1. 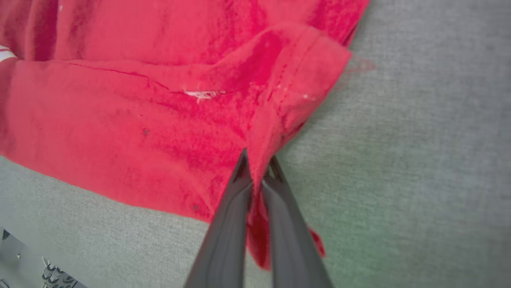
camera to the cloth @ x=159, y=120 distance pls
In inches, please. Roughly 5.0 in.
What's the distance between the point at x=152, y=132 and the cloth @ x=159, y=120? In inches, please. I get 0.4 in.
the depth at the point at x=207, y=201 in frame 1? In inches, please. Somewhere near 4.4 in.
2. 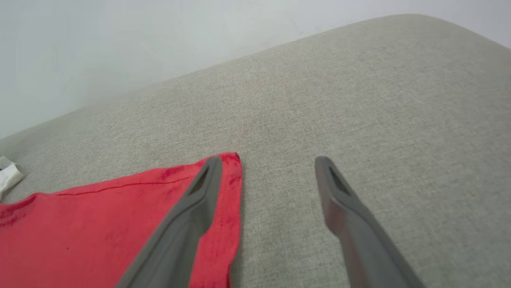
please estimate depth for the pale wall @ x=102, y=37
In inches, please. About 19.9 in from the camera.
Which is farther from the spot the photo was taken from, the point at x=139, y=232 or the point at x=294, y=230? It's the point at x=139, y=232.
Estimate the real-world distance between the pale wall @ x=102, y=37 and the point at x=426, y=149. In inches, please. It's about 23.9 in.
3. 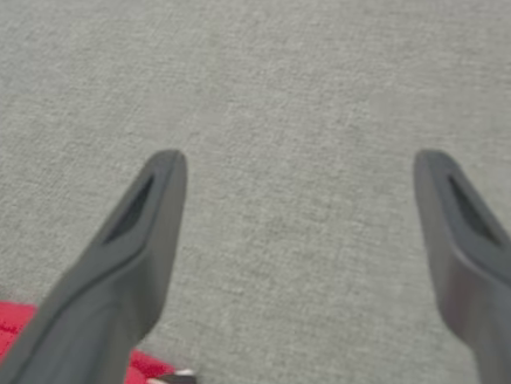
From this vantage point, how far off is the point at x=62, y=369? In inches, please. About 2.8 in.
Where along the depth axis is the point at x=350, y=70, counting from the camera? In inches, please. 10.0 in.
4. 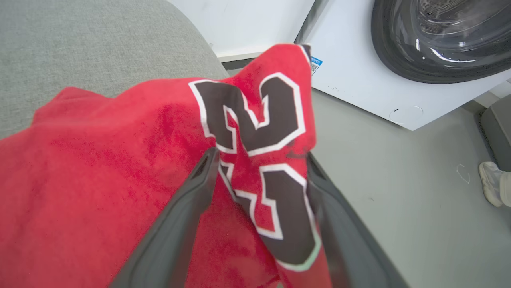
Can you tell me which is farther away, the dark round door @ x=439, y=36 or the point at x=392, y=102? It's the point at x=392, y=102.
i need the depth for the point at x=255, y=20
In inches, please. Maybe 23.5 in.
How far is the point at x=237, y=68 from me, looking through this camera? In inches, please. 28.1 in, roughly.
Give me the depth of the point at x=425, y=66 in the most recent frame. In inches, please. It's roughly 22.3 in from the lens.
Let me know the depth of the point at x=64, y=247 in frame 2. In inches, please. About 7.1 in.
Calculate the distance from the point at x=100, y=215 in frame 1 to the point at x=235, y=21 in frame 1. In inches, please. Straight line: 6.8 in.
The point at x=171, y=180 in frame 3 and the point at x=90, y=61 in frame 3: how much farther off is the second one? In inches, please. It's 7.4 in farther away.
